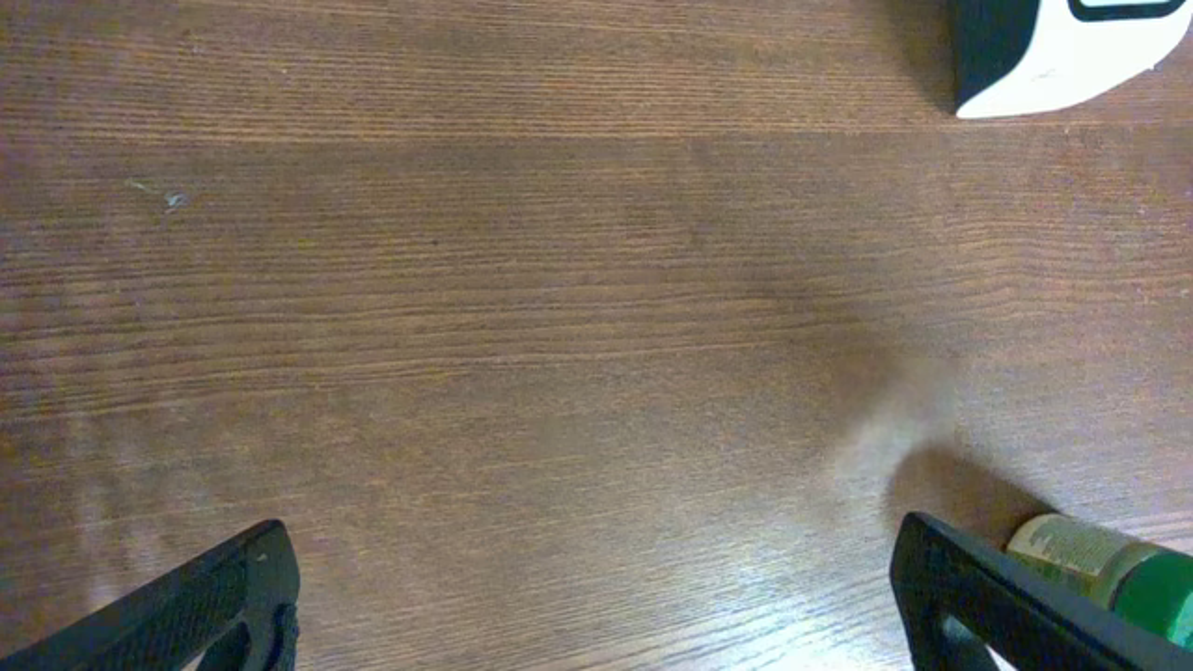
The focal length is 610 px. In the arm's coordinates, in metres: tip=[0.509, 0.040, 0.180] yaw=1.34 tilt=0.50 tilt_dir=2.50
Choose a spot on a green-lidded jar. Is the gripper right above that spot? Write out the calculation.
Green-lidded jar: pixel (1132, 575)
Spot straight below the gripper: (506, 410)
Offset right in the picture: about 0.287 m
Offset up in the picture: about -0.073 m
Picture right, in the arm's axes = (cos(yaw), sin(yaw)) = (cos(1.34), sin(1.34)) = (0.229, 0.973)
Picture up, in the arm's axes = (-sin(yaw), cos(yaw)) = (-0.973, 0.229)
Move = offset right * picture right + offset up * picture up = 0.287 * (0.229, 0.973) + (-0.073) * (-0.973, 0.229) = (0.137, 0.263) m
New position = tip + move = (0.509, 0.040) + (0.137, 0.263) = (0.646, 0.303) m
Length of the move = sqrt(0.137^2 + 0.263^2) = 0.297 m
Lined up (within 0.02 m)? 0.297 >= 0.02, so no
